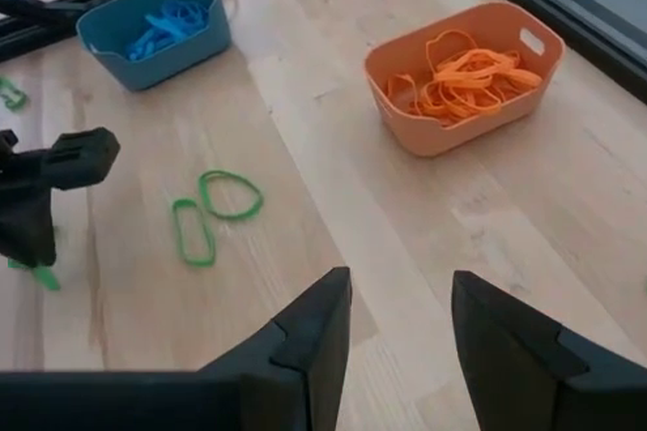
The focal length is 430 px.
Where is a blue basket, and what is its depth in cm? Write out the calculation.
Location: (111, 26)
Edge pixels: (97, 59), (219, 2)
Span in the image = √((219 - 97)² + (59 - 2)²) = 135 px
True span ≈ 14.0 cm
Depth = focal length · true span / span in the image = 430 · 14.0 / 135 = 44.6 cm
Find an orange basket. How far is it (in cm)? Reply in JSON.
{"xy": [498, 22], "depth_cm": 38.7}
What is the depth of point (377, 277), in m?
0.32
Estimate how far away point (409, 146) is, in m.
0.36
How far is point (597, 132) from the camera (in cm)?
36.1
